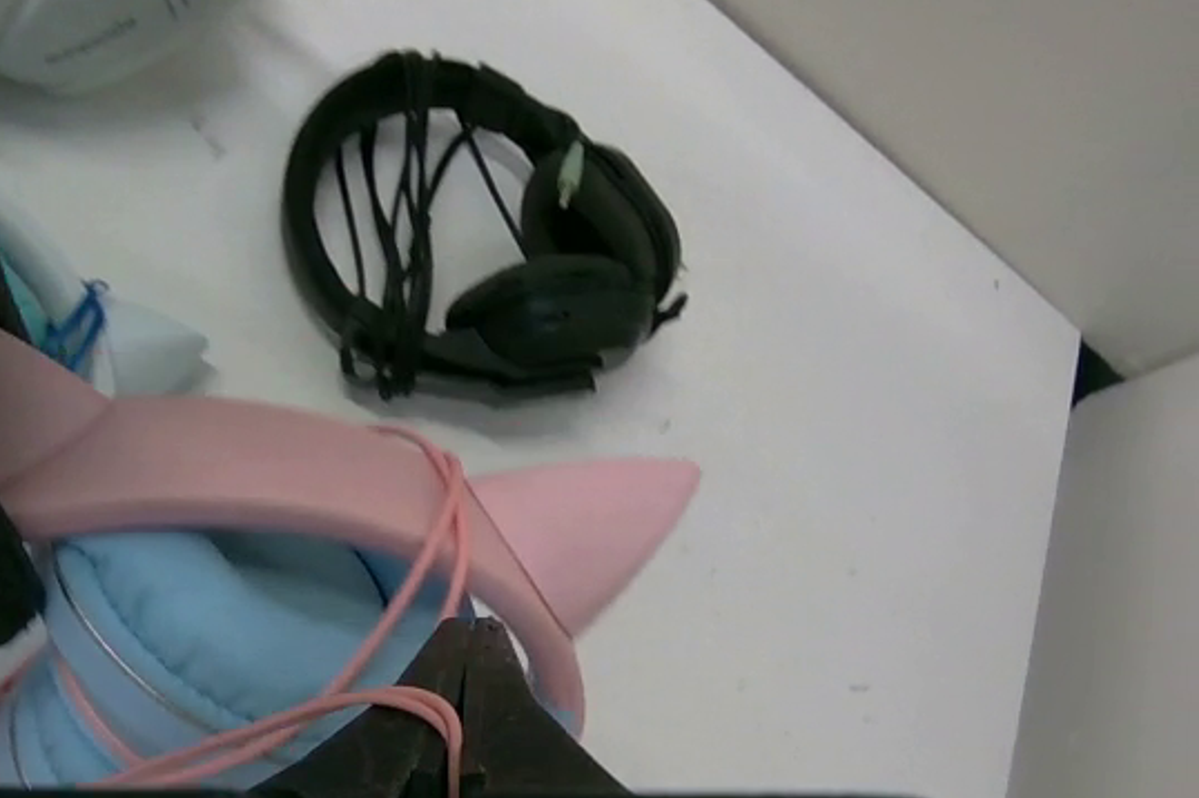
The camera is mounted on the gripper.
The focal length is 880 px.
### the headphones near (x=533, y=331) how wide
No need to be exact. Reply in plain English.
The breadth of the headphones near (x=533, y=331) is about 173 mm.

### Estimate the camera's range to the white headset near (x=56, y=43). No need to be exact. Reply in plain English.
The range from the camera to the white headset near (x=56, y=43) is 323 mm.

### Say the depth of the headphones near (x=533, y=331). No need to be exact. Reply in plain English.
Seen from the camera, the headphones near (x=533, y=331) lies at a depth of 367 mm.

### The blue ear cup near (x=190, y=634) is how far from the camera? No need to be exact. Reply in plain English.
From the lens, the blue ear cup near (x=190, y=634) is about 142 mm away.

